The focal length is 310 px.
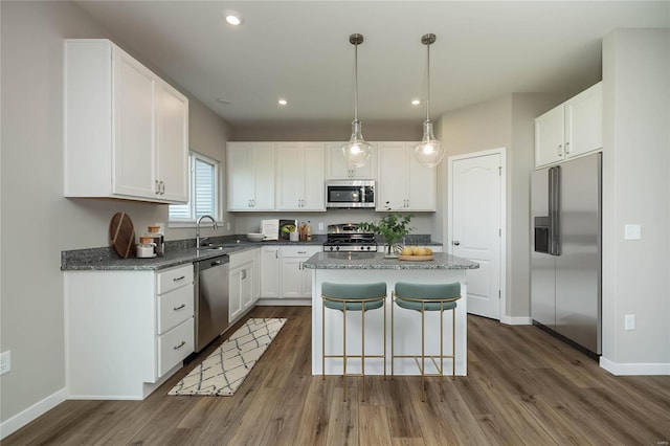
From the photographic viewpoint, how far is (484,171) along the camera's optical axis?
3930 mm

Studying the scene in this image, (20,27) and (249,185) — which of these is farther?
(249,185)

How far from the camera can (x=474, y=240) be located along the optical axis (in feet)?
13.1

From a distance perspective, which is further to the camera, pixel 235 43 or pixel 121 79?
pixel 235 43

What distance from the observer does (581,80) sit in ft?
11.0

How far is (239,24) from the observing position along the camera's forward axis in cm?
241

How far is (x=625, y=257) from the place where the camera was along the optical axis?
2.47 metres

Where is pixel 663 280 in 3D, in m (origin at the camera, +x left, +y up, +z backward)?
(-2.62, -0.45, -2.48)

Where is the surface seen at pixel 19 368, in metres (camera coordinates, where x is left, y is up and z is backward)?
(1.83, -0.84, -1.80)

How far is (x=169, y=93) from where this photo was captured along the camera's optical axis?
2.71 metres

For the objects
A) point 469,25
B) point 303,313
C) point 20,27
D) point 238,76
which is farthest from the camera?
point 303,313

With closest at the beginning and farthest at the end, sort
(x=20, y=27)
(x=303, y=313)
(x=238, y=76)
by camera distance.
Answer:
(x=20, y=27) → (x=238, y=76) → (x=303, y=313)

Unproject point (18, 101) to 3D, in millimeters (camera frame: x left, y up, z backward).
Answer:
(1844, 710, -1810)

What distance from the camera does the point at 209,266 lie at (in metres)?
2.92

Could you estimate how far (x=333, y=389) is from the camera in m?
2.25

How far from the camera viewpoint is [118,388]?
213 cm

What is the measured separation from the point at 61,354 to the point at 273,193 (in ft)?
10.4

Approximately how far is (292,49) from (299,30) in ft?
0.94

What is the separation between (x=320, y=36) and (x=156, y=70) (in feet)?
5.78

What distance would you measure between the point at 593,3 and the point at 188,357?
4.17 meters

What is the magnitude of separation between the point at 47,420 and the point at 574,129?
15.3 ft

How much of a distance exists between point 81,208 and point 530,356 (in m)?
3.86
